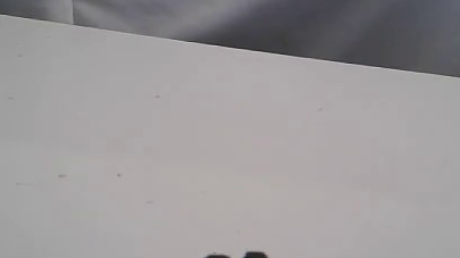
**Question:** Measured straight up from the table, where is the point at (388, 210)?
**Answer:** 0.000 m

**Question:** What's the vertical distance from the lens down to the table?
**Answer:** 0.262 m

